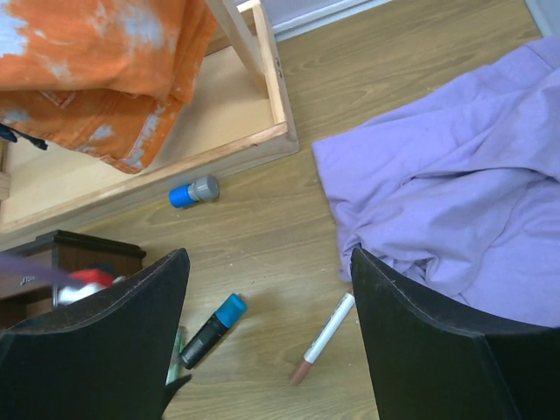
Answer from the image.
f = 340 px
Along where the gripper points, the separation between its tips and the purple cloth at (x=444, y=185) is 0.149 meters.
Centering the tool tip on the purple cloth at (x=444, y=185) calls for a sideways translation of 0.163 meters to the right.
